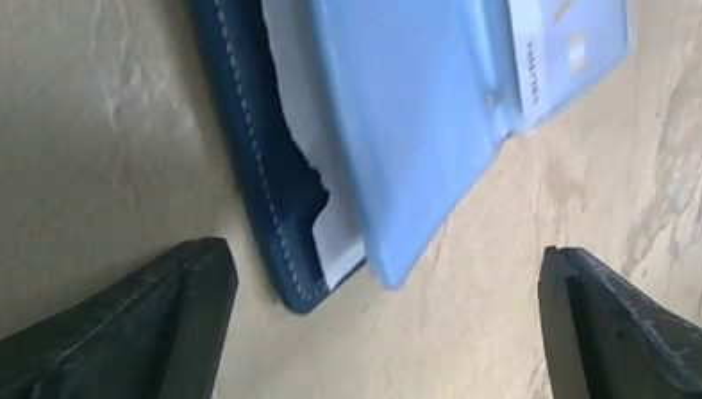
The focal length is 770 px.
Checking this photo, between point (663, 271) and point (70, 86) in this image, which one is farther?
point (663, 271)

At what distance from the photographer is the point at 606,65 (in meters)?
0.232

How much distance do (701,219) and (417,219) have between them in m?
0.237

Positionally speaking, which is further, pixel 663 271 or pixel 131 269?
pixel 663 271

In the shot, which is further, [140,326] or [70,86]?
[70,86]

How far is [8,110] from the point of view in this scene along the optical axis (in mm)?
124

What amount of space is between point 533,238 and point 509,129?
0.054 meters

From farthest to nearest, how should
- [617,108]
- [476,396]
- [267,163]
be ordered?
[617,108] → [476,396] → [267,163]

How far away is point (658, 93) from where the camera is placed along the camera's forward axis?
0.972ft

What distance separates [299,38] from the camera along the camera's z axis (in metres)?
0.146

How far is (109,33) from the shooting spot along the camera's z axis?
133mm

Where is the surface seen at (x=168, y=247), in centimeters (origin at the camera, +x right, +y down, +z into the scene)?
(-3.4, 0.9, 15.1)

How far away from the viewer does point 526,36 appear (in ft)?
0.644

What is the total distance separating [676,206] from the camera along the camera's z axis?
1.094 feet

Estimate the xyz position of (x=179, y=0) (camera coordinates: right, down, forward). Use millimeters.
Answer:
(-31, -36, 140)

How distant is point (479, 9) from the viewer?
0.183 metres

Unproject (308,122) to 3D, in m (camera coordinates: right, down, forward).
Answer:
(-0.008, -0.016, 0.155)

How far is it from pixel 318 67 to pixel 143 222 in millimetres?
44

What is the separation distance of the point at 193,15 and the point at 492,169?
110 millimetres

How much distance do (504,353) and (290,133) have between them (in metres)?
0.129

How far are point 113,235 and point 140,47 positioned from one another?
34mm

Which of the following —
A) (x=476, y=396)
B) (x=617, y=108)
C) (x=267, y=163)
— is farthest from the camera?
(x=617, y=108)

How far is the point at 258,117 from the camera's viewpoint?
0.496 ft
